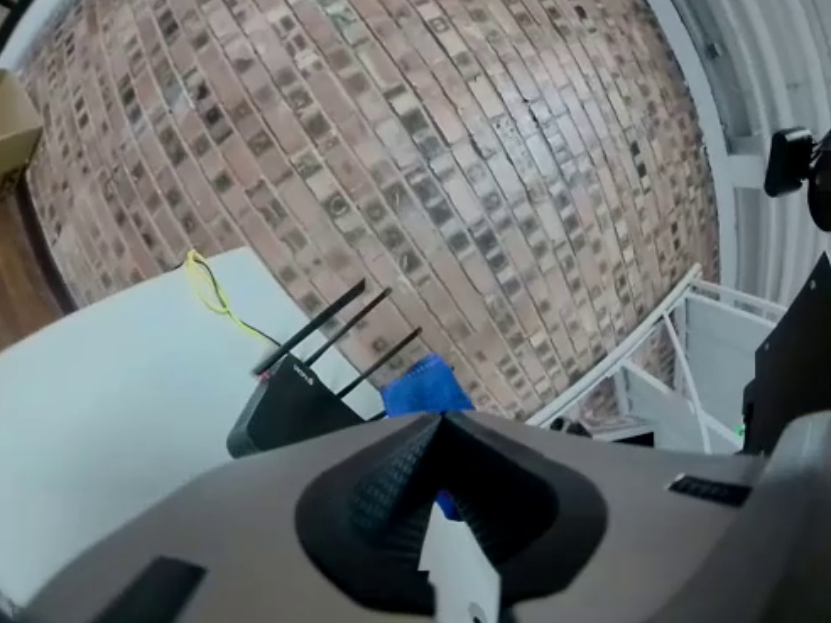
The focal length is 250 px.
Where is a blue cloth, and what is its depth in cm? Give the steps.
Pixel: (428, 387)
Edge pixels: (383, 388), (457, 381)
Span in the image = √((457 - 383)² + (388 - 381)²) = 74 px
Real span ≈ 6.4 cm
Depth = focal length × real span / span in the image = 250 × 6.4 / 74 = 21.6 cm
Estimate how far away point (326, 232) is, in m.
0.540
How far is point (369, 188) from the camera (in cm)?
54.0
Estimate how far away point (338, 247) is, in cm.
55.5
